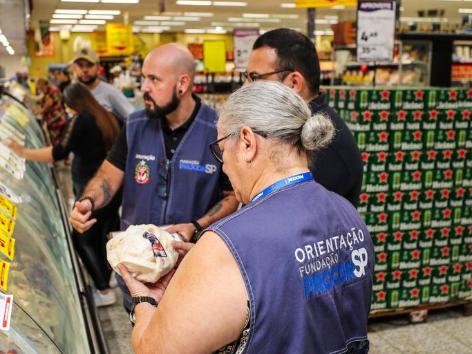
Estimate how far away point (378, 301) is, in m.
4.020
